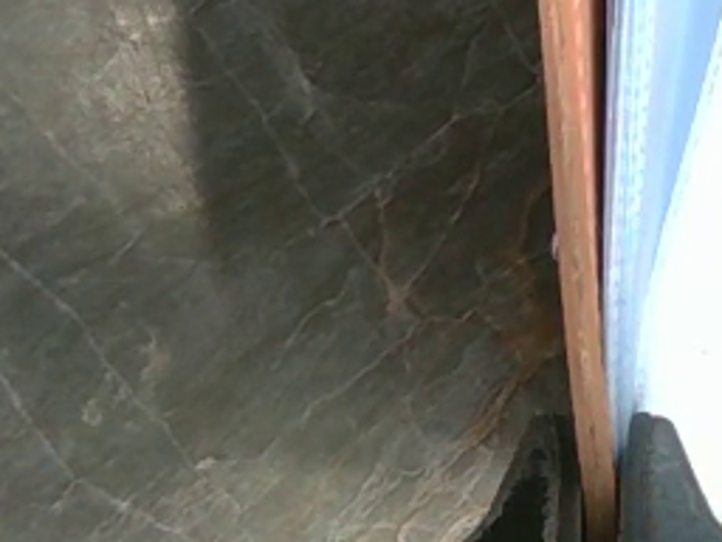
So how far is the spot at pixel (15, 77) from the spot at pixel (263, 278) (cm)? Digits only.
3.5
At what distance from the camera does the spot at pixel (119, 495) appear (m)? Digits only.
0.150
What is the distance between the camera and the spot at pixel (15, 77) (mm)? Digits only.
134
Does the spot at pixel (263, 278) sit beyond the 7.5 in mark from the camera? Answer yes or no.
no
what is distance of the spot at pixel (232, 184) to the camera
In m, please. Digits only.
0.146
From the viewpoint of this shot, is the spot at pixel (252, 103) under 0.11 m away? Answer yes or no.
no
